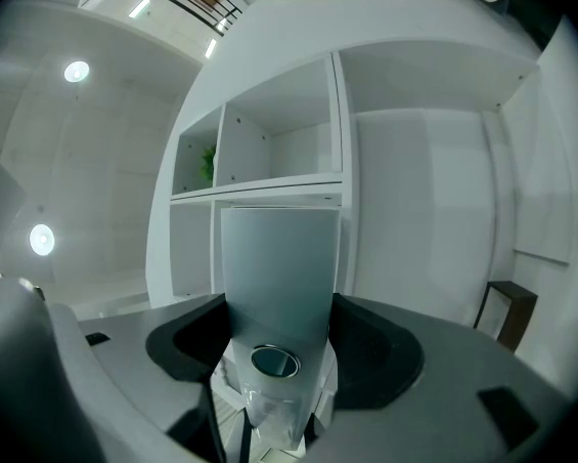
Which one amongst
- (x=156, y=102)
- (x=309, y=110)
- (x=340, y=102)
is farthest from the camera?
(x=156, y=102)

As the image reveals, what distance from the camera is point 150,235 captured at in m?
1.401

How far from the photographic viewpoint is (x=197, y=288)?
0.634 meters

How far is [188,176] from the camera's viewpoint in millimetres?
542

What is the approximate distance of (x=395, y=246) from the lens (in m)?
0.388

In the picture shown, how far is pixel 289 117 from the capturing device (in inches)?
16.65

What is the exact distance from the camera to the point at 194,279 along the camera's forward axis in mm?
621

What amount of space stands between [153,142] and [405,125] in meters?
5.349

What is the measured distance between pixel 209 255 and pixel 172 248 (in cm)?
17.8

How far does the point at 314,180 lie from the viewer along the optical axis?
0.784 ft

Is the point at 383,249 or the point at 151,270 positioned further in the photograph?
the point at 151,270

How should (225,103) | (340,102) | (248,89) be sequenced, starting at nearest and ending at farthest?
(340,102)
(248,89)
(225,103)

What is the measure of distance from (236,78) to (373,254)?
3.772 ft

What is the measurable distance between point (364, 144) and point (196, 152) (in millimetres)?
651

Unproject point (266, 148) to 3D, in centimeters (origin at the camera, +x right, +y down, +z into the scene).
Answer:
(-8.2, -31.2, 52.6)

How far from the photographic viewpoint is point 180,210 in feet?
1.787

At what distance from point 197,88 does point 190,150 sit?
105.5 centimetres

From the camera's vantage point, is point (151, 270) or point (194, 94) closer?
point (194, 94)

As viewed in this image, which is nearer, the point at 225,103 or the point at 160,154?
the point at 225,103

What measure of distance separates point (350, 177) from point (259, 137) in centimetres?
41.3

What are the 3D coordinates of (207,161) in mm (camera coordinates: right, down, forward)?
(-282, -241, 460)

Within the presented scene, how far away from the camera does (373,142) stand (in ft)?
1.285

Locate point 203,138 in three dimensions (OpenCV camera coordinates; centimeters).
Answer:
(-35.6, -38.4, 52.3)
